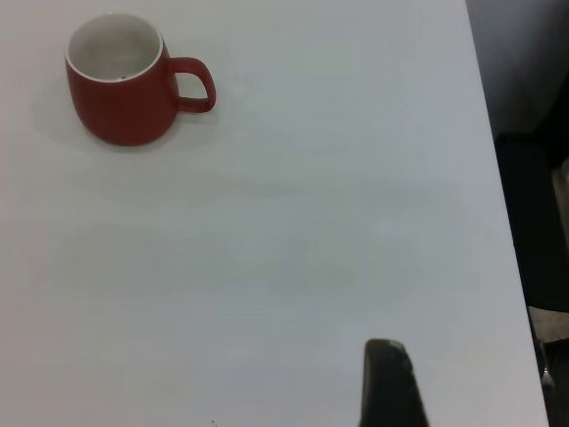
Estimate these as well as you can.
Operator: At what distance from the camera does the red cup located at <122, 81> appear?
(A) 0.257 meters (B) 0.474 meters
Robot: B
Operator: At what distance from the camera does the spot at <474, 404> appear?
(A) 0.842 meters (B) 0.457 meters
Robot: B
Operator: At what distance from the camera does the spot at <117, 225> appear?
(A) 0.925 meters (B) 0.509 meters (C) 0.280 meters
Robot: B
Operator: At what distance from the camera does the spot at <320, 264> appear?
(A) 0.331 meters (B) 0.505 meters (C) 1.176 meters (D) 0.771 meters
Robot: B
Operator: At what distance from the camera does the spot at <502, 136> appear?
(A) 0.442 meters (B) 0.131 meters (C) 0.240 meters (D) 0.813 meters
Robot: D
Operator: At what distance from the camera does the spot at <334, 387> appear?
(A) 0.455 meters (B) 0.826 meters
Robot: A
